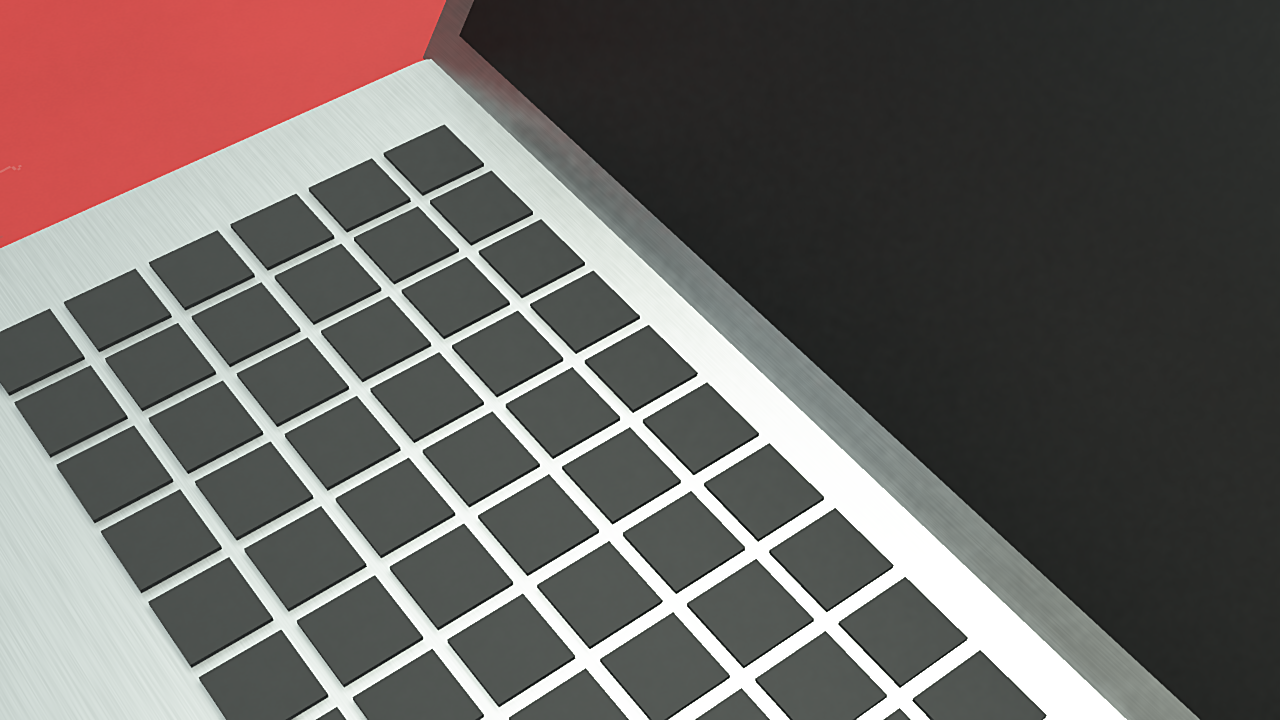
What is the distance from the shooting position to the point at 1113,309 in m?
0.288

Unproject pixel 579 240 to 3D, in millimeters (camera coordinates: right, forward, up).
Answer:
(-13, 365, 25)

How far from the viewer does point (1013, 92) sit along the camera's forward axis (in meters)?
0.299

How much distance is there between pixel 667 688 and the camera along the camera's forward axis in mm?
293

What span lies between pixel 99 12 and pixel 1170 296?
281 millimetres

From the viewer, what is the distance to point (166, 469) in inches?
12.76

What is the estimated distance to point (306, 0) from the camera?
438 millimetres

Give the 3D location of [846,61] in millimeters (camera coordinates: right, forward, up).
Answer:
(39, 323, 56)

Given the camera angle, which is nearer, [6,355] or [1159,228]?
[1159,228]

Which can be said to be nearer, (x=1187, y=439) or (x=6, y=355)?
(x=1187, y=439)

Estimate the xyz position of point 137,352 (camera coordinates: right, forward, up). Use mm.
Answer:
(-100, 342, 1)

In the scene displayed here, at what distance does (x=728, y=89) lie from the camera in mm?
343

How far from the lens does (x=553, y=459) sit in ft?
1.072

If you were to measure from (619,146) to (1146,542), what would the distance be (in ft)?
0.459

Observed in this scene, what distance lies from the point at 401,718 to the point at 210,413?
0.079m

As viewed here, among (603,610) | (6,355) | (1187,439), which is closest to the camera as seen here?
(1187,439)

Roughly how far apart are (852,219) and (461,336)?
82 mm

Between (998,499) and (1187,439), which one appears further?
(998,499)

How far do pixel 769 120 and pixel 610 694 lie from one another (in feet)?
0.381

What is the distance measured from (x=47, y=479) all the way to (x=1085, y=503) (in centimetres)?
18.9

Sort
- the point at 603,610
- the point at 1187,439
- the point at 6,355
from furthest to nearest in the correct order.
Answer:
the point at 6,355 > the point at 603,610 > the point at 1187,439

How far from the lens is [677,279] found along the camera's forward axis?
35.5 centimetres

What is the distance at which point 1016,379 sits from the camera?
302 mm
